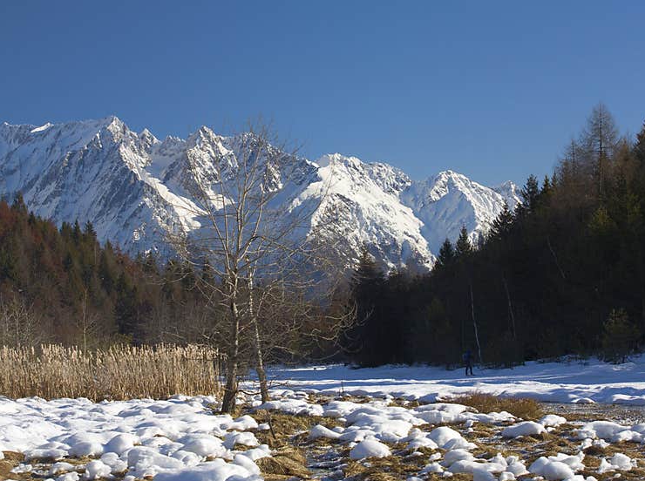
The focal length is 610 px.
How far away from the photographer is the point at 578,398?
14.0 metres

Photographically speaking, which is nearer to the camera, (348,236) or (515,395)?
(348,236)

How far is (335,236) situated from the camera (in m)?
11.5

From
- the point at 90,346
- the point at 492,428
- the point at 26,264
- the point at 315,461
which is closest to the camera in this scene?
the point at 315,461

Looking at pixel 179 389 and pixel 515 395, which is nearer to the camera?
pixel 179 389

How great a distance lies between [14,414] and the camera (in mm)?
10100

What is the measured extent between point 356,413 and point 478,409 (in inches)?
114

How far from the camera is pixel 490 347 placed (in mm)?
32784

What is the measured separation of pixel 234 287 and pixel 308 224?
7.24ft

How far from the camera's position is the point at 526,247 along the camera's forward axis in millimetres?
36042

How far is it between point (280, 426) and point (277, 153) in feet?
17.0

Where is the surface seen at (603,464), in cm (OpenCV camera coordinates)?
(275, 219, 585)

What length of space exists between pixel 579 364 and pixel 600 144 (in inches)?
738

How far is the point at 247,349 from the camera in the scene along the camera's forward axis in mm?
10530

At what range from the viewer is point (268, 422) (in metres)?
8.72

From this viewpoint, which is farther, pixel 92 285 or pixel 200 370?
pixel 92 285

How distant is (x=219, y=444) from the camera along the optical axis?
6879mm

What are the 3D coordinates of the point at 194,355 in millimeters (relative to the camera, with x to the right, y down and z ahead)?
(-2869, 2597, 13570)

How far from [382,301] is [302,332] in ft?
114

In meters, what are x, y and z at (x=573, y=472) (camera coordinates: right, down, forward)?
(2.35, 2.17, 5.60)

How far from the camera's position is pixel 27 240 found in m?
70.0

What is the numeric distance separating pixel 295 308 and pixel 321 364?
1742 inches

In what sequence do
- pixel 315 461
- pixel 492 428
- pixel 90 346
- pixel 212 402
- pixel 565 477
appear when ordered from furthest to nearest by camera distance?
pixel 90 346, pixel 212 402, pixel 492 428, pixel 315 461, pixel 565 477
